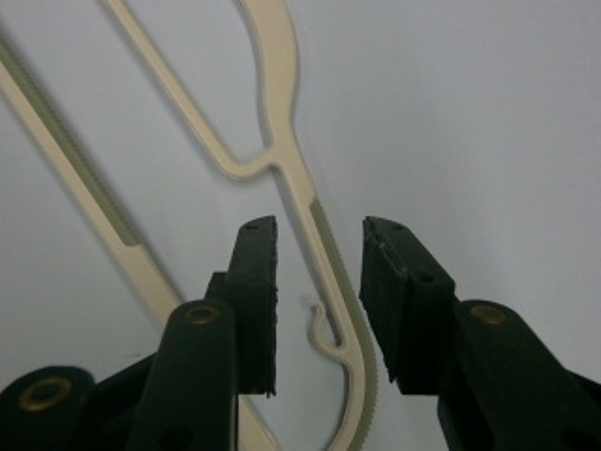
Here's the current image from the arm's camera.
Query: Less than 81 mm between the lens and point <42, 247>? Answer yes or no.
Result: no
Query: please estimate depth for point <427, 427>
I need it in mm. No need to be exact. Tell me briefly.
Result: The camera's distance to point <427, 427> comes out to 186 mm.
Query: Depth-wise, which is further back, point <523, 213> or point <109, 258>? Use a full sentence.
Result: Of point <523, 213> and point <109, 258>, the one sitting further away is point <523, 213>.
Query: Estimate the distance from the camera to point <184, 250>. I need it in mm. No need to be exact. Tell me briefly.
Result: Measured from the camera, point <184, 250> is 178 mm away.
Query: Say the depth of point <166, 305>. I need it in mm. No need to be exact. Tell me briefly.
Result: Point <166, 305> sits 174 mm from the camera.
